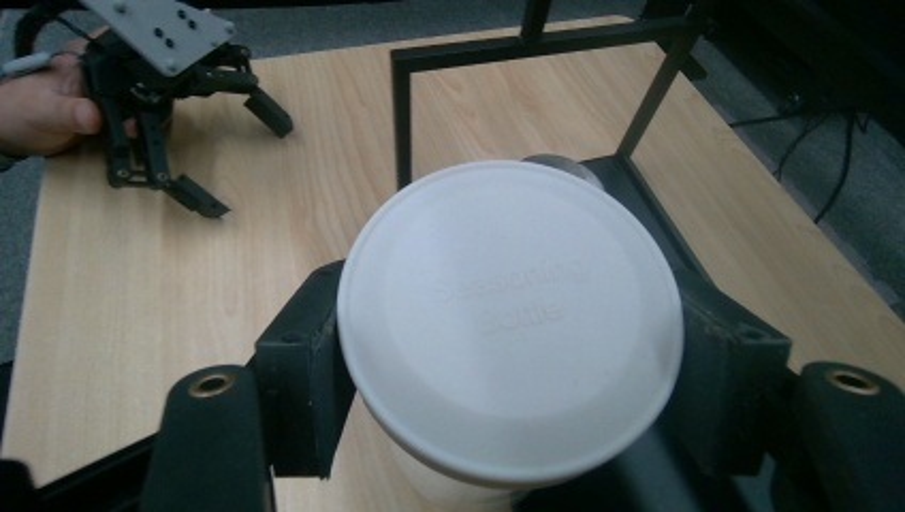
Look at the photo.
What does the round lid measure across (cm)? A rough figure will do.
6
